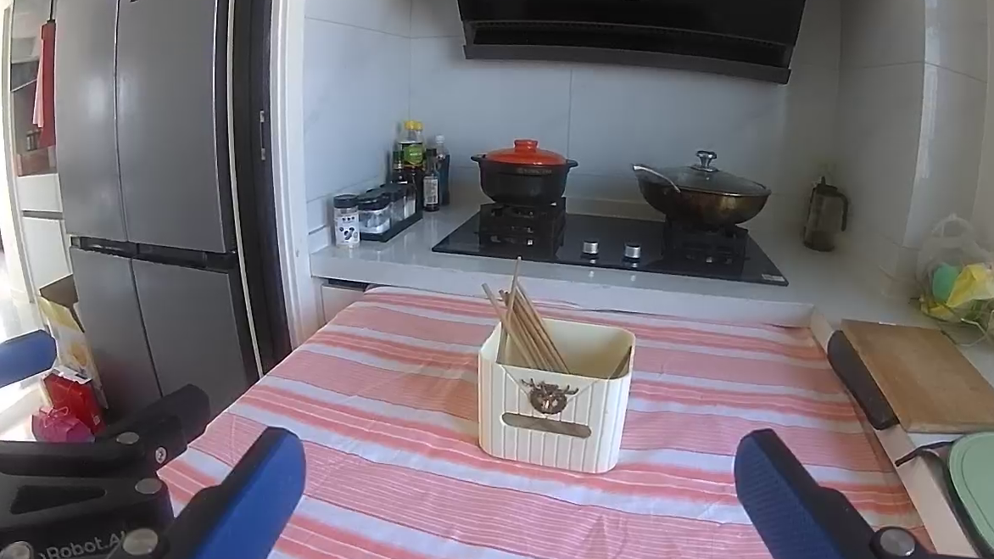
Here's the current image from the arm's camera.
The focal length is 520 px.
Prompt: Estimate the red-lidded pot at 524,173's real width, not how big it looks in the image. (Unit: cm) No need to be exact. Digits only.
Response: 20

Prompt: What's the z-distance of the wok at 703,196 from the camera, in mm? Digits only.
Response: 1030

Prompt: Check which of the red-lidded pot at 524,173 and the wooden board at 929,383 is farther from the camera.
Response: red-lidded pot

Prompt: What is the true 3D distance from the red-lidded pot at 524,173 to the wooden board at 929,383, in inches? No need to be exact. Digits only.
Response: 36

